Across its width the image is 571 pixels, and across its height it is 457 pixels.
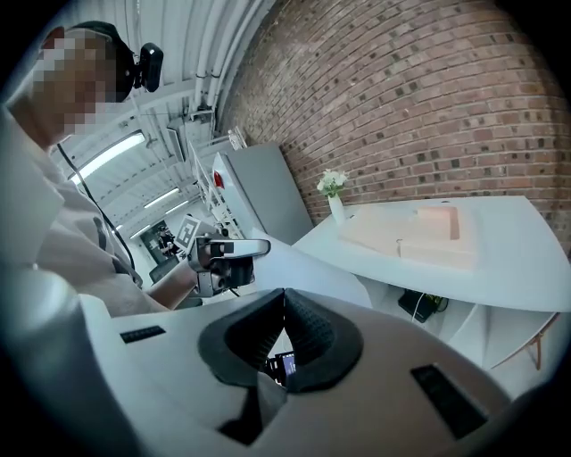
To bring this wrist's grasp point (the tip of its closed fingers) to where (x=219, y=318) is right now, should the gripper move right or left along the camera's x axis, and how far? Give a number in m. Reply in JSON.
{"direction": "left", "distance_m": 0.029}

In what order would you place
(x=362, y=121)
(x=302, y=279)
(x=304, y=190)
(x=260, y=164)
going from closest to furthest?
(x=302, y=279), (x=362, y=121), (x=260, y=164), (x=304, y=190)

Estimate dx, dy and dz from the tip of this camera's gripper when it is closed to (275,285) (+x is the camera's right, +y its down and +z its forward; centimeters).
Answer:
(-1.1, 4.8, 11.2)

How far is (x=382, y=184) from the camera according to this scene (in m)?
0.722

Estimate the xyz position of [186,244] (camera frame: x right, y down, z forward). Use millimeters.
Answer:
(-186, 34, 218)

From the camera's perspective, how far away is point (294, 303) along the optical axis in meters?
0.088

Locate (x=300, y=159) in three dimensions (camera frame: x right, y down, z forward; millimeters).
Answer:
(127, -591, 1130)

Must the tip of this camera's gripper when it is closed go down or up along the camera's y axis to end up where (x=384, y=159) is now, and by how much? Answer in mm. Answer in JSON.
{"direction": "up", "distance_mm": 437}

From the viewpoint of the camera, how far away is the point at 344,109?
630mm

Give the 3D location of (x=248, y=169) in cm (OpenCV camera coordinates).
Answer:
(-29.3, -44.3, 99.4)

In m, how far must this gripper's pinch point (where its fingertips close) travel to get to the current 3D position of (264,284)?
0.129

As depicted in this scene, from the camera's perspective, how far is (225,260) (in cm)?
24.4

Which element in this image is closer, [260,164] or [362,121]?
[362,121]

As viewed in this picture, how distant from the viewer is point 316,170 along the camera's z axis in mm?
1070

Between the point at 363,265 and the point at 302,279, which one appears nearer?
the point at 302,279

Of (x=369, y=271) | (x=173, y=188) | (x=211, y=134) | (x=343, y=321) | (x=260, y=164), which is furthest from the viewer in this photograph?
(x=173, y=188)

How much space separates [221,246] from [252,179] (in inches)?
35.26

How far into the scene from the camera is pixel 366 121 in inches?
23.23

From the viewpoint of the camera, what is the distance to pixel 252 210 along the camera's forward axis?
1.024m

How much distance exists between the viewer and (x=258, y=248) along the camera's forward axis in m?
0.223

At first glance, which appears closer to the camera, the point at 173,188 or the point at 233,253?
the point at 233,253

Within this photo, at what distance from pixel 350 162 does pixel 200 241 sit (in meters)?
0.950

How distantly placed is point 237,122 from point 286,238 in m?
1.667

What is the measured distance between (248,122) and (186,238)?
5.635 feet

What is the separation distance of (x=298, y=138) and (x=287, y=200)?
1.766ft

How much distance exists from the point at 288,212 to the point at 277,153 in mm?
553

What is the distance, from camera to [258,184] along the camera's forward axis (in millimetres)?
1043
